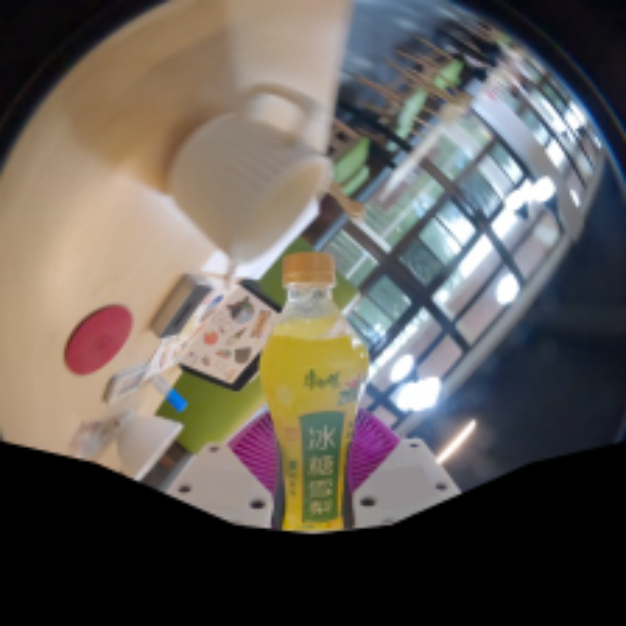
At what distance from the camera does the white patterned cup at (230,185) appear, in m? About 0.10 metres.
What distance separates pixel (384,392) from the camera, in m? 3.09 metres from the camera.
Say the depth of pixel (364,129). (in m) Roughly 1.86 metres from the viewpoint.
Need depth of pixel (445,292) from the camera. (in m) I'd estimate 2.84 metres.
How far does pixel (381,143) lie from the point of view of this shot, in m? Close to 2.02 metres.
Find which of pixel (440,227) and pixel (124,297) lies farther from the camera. Pixel (440,227).
